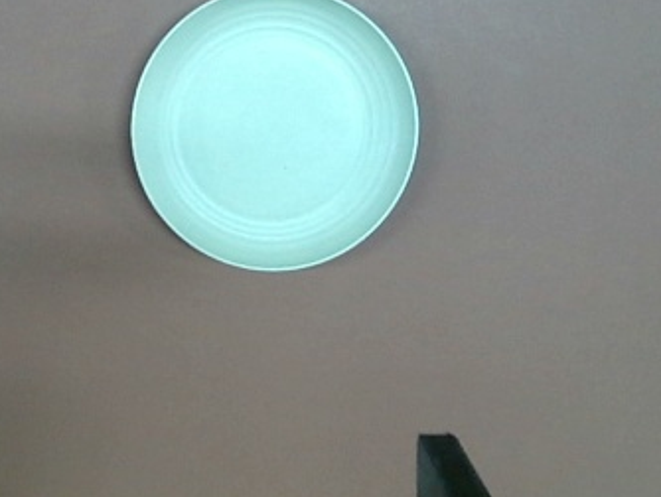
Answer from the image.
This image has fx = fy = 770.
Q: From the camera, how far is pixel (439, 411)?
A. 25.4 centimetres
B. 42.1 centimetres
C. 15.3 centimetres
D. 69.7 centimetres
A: D
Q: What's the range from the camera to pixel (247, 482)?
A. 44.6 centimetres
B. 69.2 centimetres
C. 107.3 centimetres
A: B
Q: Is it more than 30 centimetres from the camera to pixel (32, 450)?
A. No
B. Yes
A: B
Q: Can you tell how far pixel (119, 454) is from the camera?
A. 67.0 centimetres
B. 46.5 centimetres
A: A
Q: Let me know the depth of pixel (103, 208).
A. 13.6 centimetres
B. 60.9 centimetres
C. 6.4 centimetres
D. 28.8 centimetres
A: B
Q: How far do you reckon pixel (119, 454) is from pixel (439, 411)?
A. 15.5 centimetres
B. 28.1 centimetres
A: B
